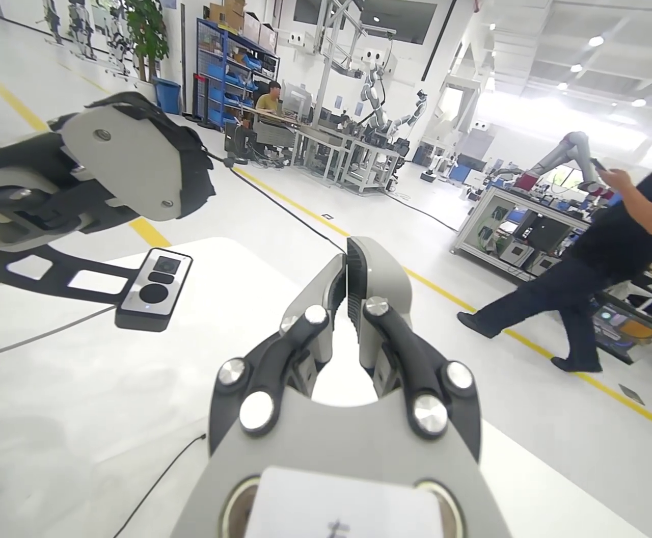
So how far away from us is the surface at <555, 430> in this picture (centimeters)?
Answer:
122 cm.
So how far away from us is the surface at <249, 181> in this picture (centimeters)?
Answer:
293 cm.
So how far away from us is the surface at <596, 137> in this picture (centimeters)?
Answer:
458 cm.
